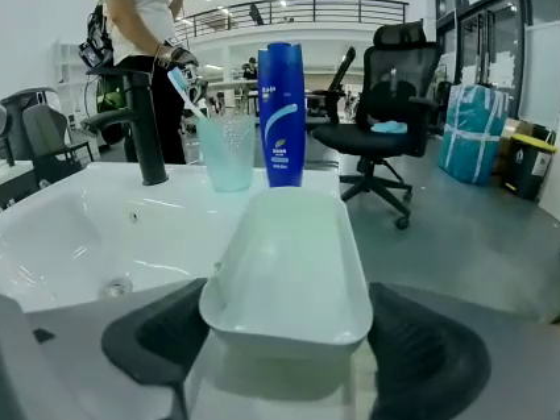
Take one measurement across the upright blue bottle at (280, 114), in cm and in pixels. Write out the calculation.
Actual size: about 5.1 cm
Edge pixels: (261, 115), (305, 113)
Size in pixels = sqrt((305 - 261)^2 + (115 - 113)^2) = 44 px
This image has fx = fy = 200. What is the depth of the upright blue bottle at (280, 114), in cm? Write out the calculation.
Depth = focal length * actual size / size in pixels = 200 * 5.1 / 44 = 23.2 cm
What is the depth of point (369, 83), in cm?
118.1
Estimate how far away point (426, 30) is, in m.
0.848
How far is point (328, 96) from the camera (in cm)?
115.5
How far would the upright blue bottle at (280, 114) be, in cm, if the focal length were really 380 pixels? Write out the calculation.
Depth = focal length * actual size / size in pixels = 380 * 5.1 / 44 = 44.0 cm
